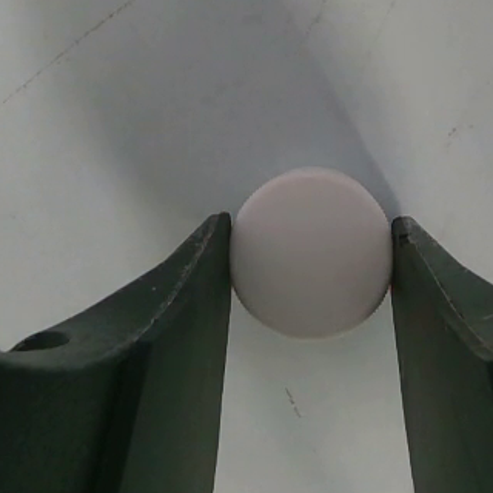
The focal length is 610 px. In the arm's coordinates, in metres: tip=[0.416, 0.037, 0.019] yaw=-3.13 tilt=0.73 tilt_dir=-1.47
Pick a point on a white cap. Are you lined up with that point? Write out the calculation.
White cap: at (311, 253)
Where the gripper would land if it went straight down: (313, 230)
Error right in the picture ≈ 0.001 m
Error up in the picture ≈ -0.001 m
Picture right, in the arm's axes = (cos(yaw), sin(yaw)) = (cos(-3.13), sin(-3.13)) = (-1.000, -0.012)
Picture up, in the arm's axes = (-sin(yaw), cos(yaw)) = (0.012, -1.000)
Move = error right × picture right + error up × picture up = 0.001 × (-1.000, -0.012) + (-0.001) × (0.012, -1.000) = (-0.001, 0.001) m
Target = tip + move = (0.416, 0.037) + (-0.001, 0.001) = (0.415, 0.038) m
Length of the move = √((-0.001)² + 0.001²) = 0.001 m
Lined up (within 0.02 m)? 0.001 < 0.02, so yes
